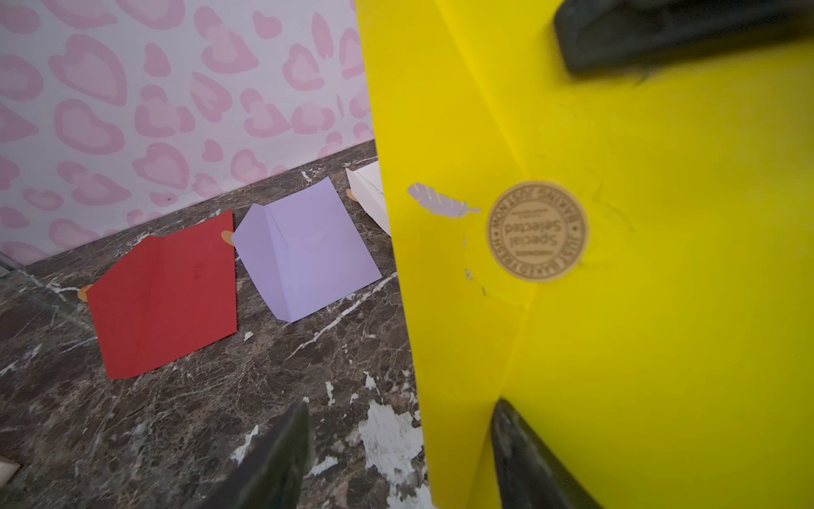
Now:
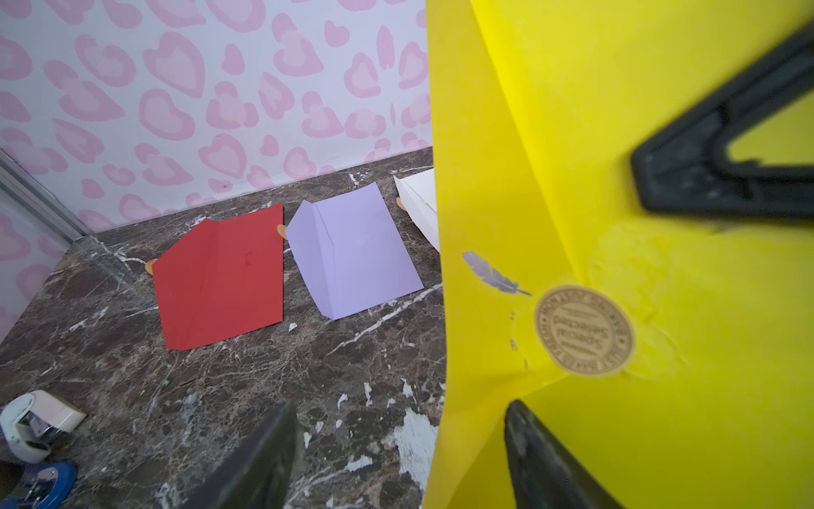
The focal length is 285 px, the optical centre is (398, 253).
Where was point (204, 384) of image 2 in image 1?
[154, 411]
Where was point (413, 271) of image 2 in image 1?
[371, 262]
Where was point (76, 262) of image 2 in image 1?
[2, 300]
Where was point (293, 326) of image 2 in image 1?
[248, 335]
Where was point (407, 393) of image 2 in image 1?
[370, 386]
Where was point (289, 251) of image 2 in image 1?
[239, 258]
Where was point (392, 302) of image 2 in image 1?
[351, 296]
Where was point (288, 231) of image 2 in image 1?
[234, 237]
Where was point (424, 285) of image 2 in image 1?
[382, 274]
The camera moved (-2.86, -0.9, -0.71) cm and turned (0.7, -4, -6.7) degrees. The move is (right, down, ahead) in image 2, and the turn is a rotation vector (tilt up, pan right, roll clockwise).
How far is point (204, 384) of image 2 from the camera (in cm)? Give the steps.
Match in image 1: (154, 411)
Lens distortion: small, but non-square pixels can throw off triangulation
Depth by eye ~ 29.2 cm
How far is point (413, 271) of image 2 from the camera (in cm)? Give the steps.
Match in image 1: (371, 262)
Lens distortion: small
Without the rotation = (371, 262) rotated by (-0.7, 4, 6.7) degrees = (390, 263)
Disparity in x = 390 - 413 = -23 px
Pixels from centre = 390 - 398 = -8 px
Depth = (focal length * move right - pixels from centre * move ahead) / disparity = (285 * (-2.86) - (-8) * (-0.71)) / (-23) = (-815.1 - 5.68) / (-23) = -820.78 / (-23) = 35.7 cm
